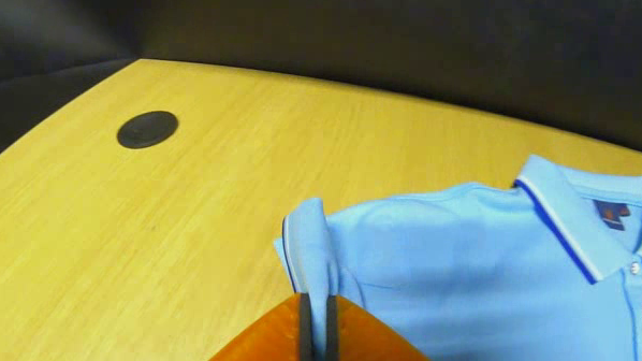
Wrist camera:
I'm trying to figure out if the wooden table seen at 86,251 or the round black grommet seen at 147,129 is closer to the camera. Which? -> wooden table
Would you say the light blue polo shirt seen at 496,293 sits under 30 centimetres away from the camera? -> Yes.
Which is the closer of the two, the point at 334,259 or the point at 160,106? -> point at 334,259
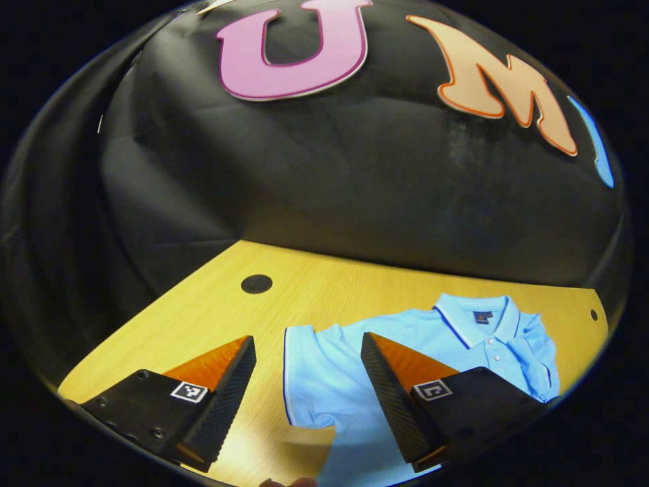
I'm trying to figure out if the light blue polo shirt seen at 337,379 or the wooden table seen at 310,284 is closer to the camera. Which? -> light blue polo shirt
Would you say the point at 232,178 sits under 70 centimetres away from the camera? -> Yes.
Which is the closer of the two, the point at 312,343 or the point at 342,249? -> point at 312,343
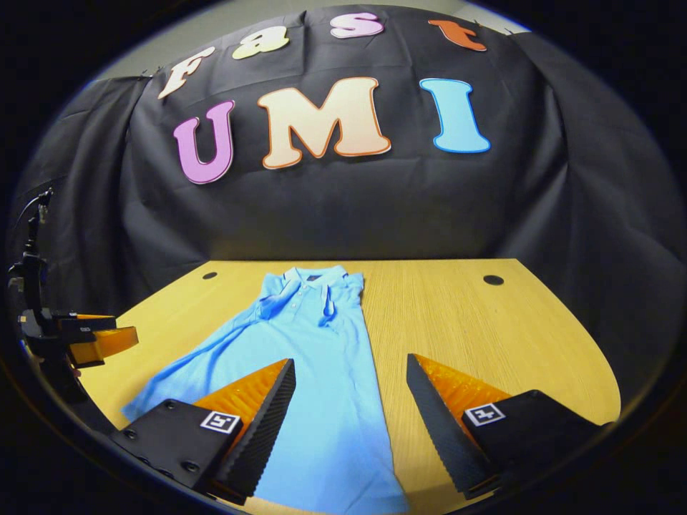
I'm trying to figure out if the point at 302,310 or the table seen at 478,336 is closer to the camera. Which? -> table seen at 478,336
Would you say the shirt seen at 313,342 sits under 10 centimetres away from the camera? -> No.
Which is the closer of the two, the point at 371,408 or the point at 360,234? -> point at 371,408
